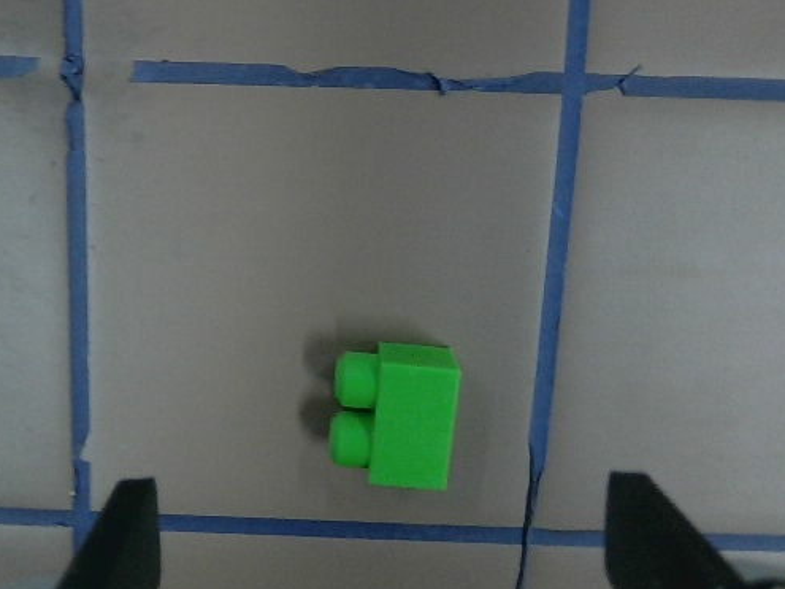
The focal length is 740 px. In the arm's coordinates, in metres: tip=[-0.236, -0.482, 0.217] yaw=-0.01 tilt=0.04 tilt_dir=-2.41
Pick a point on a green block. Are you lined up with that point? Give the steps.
Green block: at (400, 389)
Spot straight below the gripper: (359, 283)
Offset right in the image ≈ 0.017 m
Offset up in the image ≈ -0.044 m
Image right, in the arm's axes = (cos(yaw), sin(yaw)) = (cos(-0.01), sin(-0.01)) = (1.000, -0.010)
Image up, in the arm's axes = (-sin(yaw), cos(yaw)) = (0.010, 1.000)
Move = offset right × image right + offset up × image up = 0.017 × (1.000, -0.010) + (-0.044) × (0.010, 1.000) = (0.017, -0.044) m
Target = tip + move = (-0.236, -0.482) + (0.017, -0.044) = (-0.219, -0.526) m
Length of the move = √(0.017² + (-0.044)²) = 0.047 m
Lined up (within 0.02 m)? 0.047 ≥ 0.02, so no
